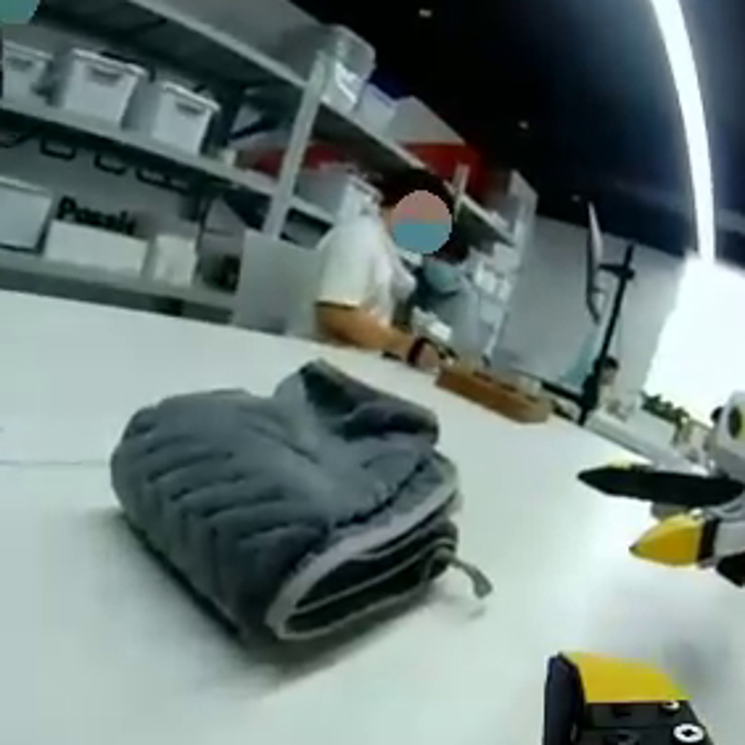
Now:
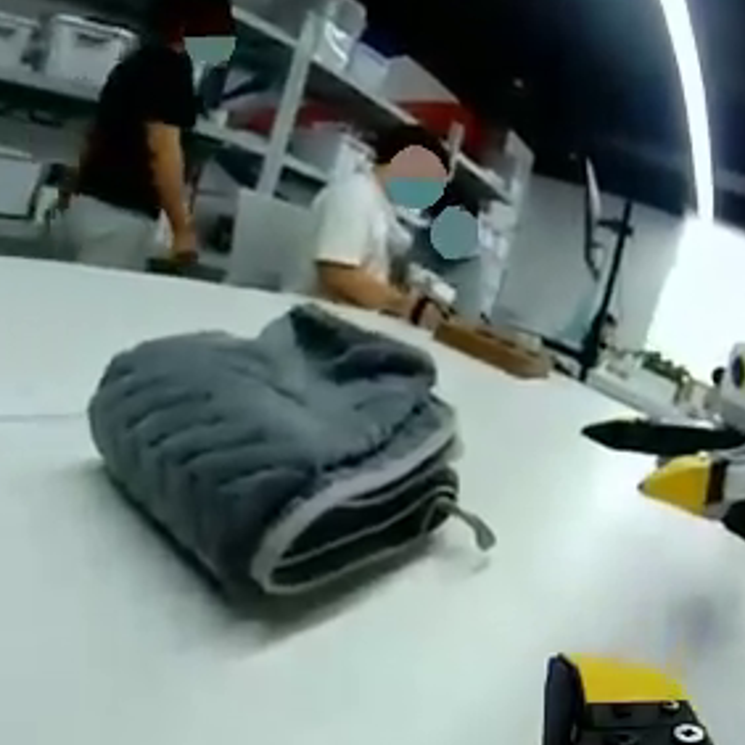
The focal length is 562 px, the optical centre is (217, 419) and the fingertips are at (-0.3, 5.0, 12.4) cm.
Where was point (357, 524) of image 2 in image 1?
[365, 575]
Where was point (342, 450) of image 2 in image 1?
[352, 508]
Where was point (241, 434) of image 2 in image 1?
[260, 491]
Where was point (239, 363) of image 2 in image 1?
[257, 422]
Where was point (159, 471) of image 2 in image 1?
[181, 523]
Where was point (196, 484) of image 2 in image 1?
[217, 538]
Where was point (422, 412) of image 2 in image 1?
[425, 469]
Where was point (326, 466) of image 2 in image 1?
[338, 523]
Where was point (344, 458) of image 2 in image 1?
[354, 515]
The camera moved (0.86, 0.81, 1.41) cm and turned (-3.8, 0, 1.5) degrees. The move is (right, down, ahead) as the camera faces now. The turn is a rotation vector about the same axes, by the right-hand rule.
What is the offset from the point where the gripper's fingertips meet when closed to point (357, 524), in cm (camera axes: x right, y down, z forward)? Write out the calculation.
In image 1: (365, 575)
Lens distortion: small
Corrected for the turn = (365, 575) rotated by (3.8, 0, -1.5) degrees = (366, 532)
Shift in x = 366 - 357 = 9 px, too small to triangulate
Depth by eye ≈ 23.0 cm
Right of the camera ≈ 6.0 cm
Down from the camera ≈ 4.4 cm
From the fingertips = (right, down, depth) - fingertips = (6.0, 4.4, 23.0) - (-0.3, 5.0, 12.4) = (6.3, -0.6, 10.6) cm
Would closing now pinch that exact spot? no
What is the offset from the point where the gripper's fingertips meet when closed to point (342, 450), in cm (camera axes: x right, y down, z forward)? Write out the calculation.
In image 1: (352, 508)
Lens distortion: too large to triangulate
Depth by eye ≈ 21.1 cm
Right of the camera = (x - centre x) · depth / focal length = (342 - 217) · 21.1 / 562 = 4.7 cm
Down from the camera = (y - centre y) · depth / focal length = (450 - 419) · 21.1 / 562 = 1.2 cm
From the fingertips = (right, down, depth) - fingertips = (4.7, 1.2, 21.1) - (-0.3, 5.0, 12.4) = (5.0, -3.8, 8.7) cm
Would closing now pinch that exact spot? no
